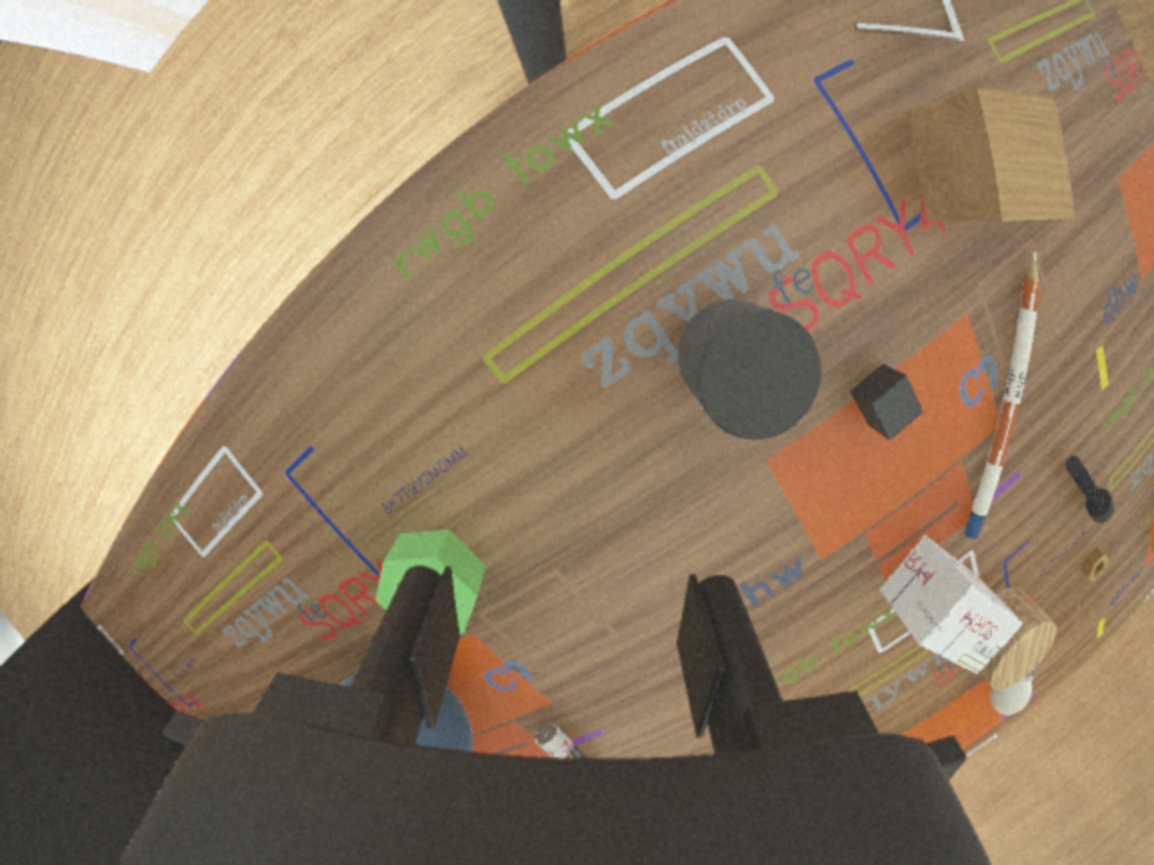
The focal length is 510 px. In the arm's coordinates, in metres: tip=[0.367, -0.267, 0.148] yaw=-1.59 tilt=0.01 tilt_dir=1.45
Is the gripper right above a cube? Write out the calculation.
Cube: pixel (888, 400)
Going straight down, the gripper lands at: (576, 461)
Error right in the picture ~ 0.110 m
Error up in the picture ~ 0.035 m
Picture right, in the arm's axes = (cos(yaw), sin(yaw)) = (cos(-1.59), sin(-1.59)) = (-0.019, -1.000)
Picture up, in the arm's axes = (-sin(yaw), cos(yaw)) = (1.000, -0.019)
Move = error right * picture right + error up * picture up = 0.110 * (-0.019, -1.000) + 0.035 * (1.000, -0.019) = (0.033, -0.111) m
Target = tip + move = (0.367, -0.267) + (0.033, -0.111) = (0.400, -0.378) m
Length of the move = sqrt(0.033**2 + (-0.111)**2) = 0.116 m
Lined up (within 0.02 m)? 0.116 >= 0.02, so no
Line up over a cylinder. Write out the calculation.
Cylinder: pixel (749, 368)
Going straight down, the gripper lands at: (576, 461)
Error right in the picture ~ 0.048 m
Error up in the picture ~ 0.046 m
Picture right, in the arm's axes = (cos(yaw), sin(yaw)) = (cos(-1.59), sin(-1.59)) = (-0.019, -1.000)
Picture up, in the arm's axes = (-sin(yaw), cos(yaw)) = (1.000, -0.019)
Move = error right * picture right + error up * picture up = 0.048 * (-0.019, -1.000) + 0.046 * (1.000, -0.019) = (0.045, -0.049) m
Target = tip + move = (0.367, -0.267) + (0.045, -0.049) = (0.412, -0.316) m
Length of the move = sqrt(0.045**2 + (-0.049)**2) = 0.067 m
Lined up before moving (within 0.02 m)? 0.067 >= 0.02, so no
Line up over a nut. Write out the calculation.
Nut: pixel (435, 555)
Going straight down, the gripper lands at: (576, 461)
Error right in the picture ~ -0.051 m
Error up in the picture ~ -0.032 m
Picture right, in the arm's axes = (cos(yaw), sin(yaw)) = (cos(-1.59), sin(-1.59)) = (-0.019, -1.000)
Picture up, in the arm's axes = (-sin(yaw), cos(yaw)) = (1.000, -0.019)
Move = error right * picture right + error up * picture up = -0.051 * (-0.019, -1.000) + (-0.032) * (1.000, -0.019) = (-0.031, 0.052) m
Target = tip + move = (0.367, -0.267) + (-0.031, 0.052) = (0.336, -0.215) m
Length of the move = sqrt((-0.031)**2 + 0.052**2) = 0.061 m
Lined up before moving (within 0.02 m)? 0.061 >= 0.02, so no
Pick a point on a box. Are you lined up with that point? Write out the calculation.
Box: pixel (949, 608)
Going straight down, the gripper lands at: (576, 461)
Error right in the picture ~ 0.158 m
Error up in the picture ~ -0.045 m
Picture right, in the arm's axes = (cos(yaw), sin(yaw)) = (cos(-1.59), sin(-1.59)) = (-0.019, -1.000)
Picture up, in the arm's axes = (-sin(yaw), cos(yaw)) = (1.000, -0.019)
Move = error right * picture right + error up * picture up = 0.158 * (-0.019, -1.000) + (-0.045) * (1.000, -0.019) = (-0.048, -0.157) m
Target = tip + move = (0.367, -0.267) + (-0.048, -0.157) = (0.319, -0.424) m
Length of the move = sqrt((-0.048)**2 + (-0.157)**2) = 0.164 m
Lined up (within 0.02 m)? 0.164 >= 0.02, so no
